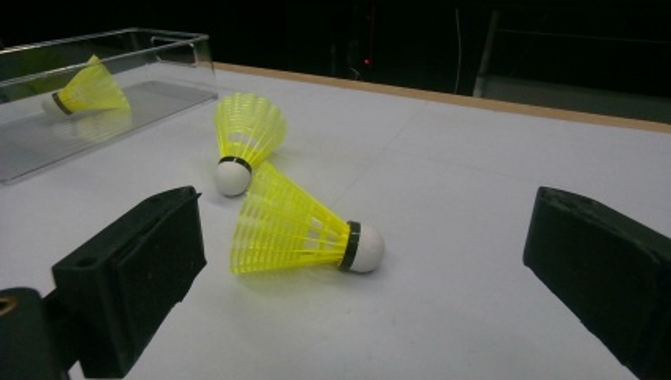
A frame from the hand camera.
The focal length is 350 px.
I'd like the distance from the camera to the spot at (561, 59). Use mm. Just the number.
1365
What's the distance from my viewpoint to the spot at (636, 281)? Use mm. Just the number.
61
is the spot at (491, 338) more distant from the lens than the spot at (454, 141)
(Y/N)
N
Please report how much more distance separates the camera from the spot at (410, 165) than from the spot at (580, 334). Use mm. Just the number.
137
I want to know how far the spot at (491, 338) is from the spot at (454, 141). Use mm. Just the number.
219
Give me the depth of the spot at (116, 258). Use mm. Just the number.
56
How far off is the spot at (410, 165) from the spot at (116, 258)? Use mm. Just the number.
270
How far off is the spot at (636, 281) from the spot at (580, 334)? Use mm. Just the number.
135
